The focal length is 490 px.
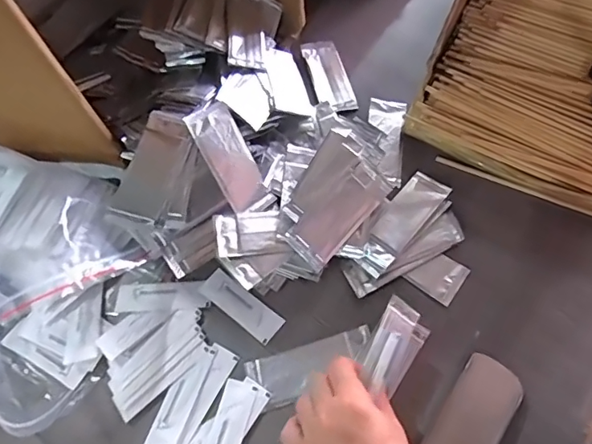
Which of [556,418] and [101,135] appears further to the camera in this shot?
[101,135]

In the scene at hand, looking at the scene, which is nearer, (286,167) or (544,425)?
(544,425)

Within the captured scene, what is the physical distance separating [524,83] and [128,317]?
1.621 ft

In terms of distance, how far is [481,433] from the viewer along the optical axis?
77.0cm

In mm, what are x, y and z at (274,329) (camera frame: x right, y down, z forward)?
(-19, 105, 507)

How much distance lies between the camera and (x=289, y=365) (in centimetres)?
49.0

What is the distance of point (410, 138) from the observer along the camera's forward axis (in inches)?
22.48

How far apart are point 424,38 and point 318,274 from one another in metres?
0.400

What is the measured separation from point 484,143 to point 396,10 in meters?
0.281

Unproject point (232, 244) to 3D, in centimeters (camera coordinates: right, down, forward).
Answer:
(-6.1, 2.1, 50.4)

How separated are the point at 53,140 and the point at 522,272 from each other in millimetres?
514

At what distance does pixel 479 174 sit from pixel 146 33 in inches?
16.61

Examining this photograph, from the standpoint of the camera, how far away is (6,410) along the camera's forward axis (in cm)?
49.9

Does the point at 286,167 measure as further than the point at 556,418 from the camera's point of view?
Yes

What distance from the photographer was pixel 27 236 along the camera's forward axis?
0.525 m

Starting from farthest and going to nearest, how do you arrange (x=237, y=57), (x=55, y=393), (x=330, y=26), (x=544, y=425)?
(x=330, y=26), (x=237, y=57), (x=55, y=393), (x=544, y=425)

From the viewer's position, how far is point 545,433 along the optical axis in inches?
17.06

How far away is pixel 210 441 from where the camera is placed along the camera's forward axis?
0.466m

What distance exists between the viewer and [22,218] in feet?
1.739

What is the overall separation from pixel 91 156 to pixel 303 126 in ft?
0.775

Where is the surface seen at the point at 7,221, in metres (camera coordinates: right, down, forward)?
(-0.283, -0.004, 0.528)

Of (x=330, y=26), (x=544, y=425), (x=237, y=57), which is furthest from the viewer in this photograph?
(x=330, y=26)

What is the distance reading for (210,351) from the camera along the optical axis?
1.652 ft
